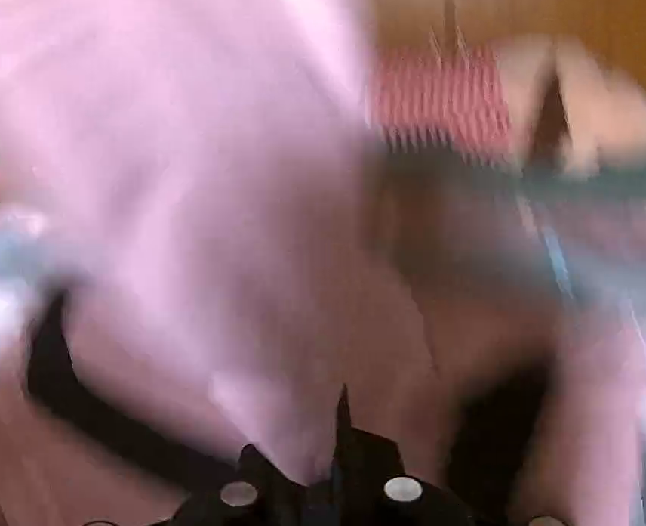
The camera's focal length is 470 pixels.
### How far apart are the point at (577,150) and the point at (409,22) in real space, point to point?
50.2 cm.

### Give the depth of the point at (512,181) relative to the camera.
64.3 cm.

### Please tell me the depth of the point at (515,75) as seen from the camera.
70.8 cm.

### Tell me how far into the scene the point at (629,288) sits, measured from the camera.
39.3 cm.

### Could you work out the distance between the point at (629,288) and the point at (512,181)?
29.0 cm.

